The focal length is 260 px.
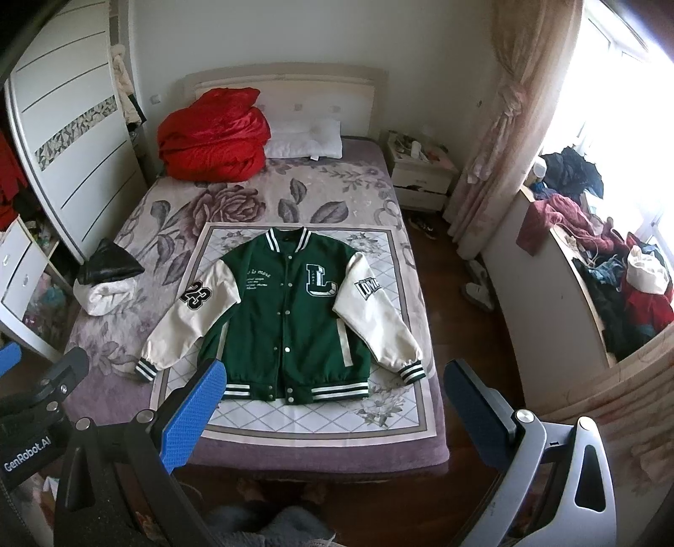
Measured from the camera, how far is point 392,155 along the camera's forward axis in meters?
1.593

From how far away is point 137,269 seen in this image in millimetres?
841

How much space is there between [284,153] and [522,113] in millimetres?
1415

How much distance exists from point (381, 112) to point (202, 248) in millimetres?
1510

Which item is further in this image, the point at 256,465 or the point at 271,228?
the point at 271,228

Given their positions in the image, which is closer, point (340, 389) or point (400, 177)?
point (340, 389)

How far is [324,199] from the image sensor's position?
1.220 metres

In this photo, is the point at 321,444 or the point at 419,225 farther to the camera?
the point at 419,225

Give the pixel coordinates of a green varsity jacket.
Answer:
(290, 319)

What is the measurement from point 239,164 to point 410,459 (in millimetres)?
1490

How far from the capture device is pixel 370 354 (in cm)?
79.3

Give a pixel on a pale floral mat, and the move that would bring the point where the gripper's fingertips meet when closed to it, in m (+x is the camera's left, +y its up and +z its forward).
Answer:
(294, 416), offset (0.118, -0.334, 0.528)

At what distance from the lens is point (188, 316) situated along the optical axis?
782 millimetres

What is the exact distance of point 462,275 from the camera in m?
1.594

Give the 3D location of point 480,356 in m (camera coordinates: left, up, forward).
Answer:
(-0.818, -0.401, 1.256)

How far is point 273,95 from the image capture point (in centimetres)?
136.9

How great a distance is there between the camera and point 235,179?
4.095 feet

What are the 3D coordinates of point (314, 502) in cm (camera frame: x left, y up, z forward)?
(8.9, -89.6, 78.3)

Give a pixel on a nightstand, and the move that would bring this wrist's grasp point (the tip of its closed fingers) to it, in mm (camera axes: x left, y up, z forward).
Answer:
(421, 168), offset (-596, 854, 1467)

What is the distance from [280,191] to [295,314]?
72.4 cm
